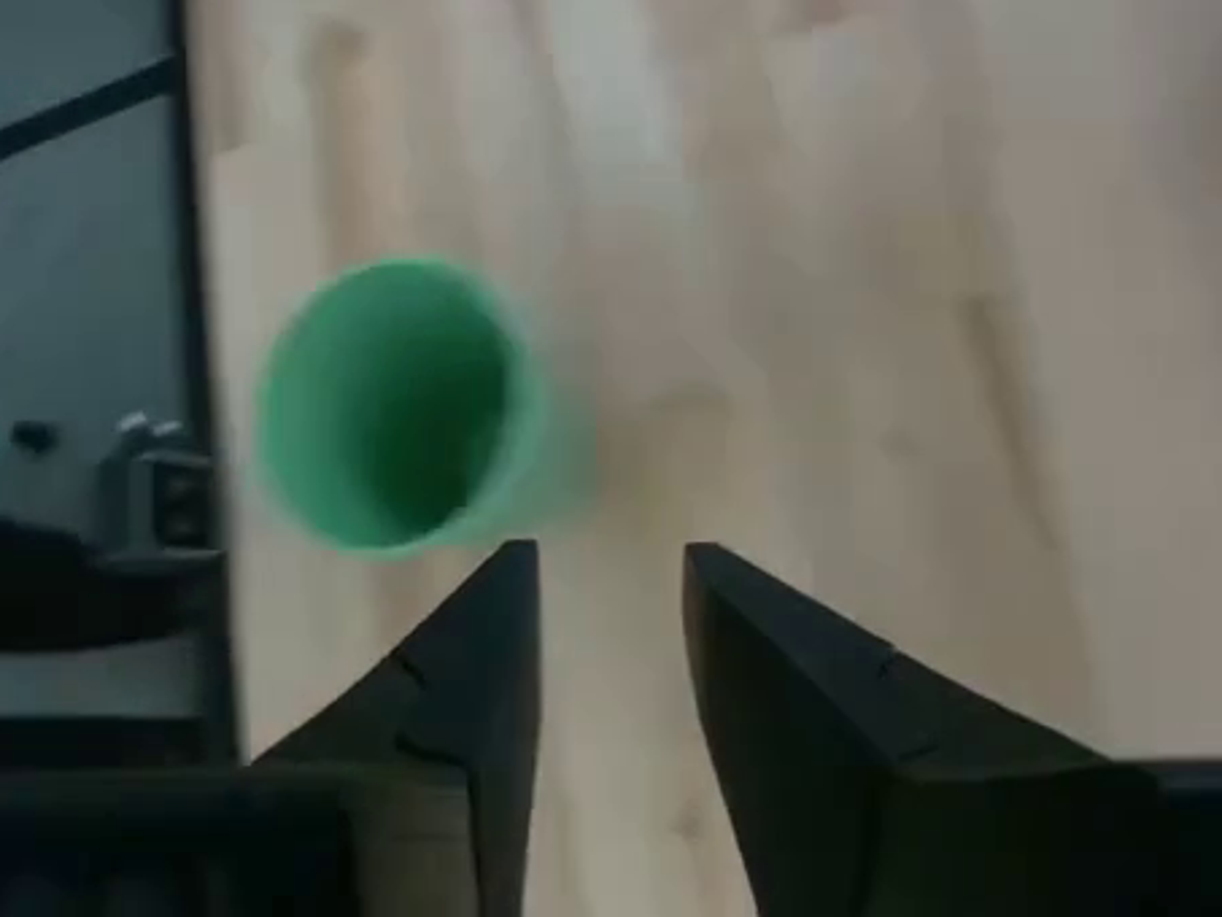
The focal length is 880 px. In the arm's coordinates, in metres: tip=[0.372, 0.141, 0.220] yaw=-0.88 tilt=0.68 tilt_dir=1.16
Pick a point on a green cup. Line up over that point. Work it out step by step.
Green cup: pixel (397, 405)
Spot straight below the gripper: (797, 621)
Gap right in the picture ≈ -0.128 m
Gap up in the picture ≈ 0.075 m
Picture right, in the arm's axes = (cos(yaw), sin(yaw)) = (cos(-0.88), sin(-0.88)) = (0.637, -0.771)
Picture up, in the arm's axes = (-sin(yaw), cos(yaw)) = (0.771, 0.637)
Move = gap right × picture right + gap up × picture up = -0.128 × (0.637, -0.771) + 0.075 × (0.771, 0.637) = (-0.024, 0.146) m
Goal = tip + move = (0.372, 0.141) + (-0.024, 0.146) = (0.348, 0.287) m
Distance to move = √((-0.024)² + 0.146²) = 0.148 m
Already lined up (within 0.02 m)? 0.148 ≥ 0.02, so no
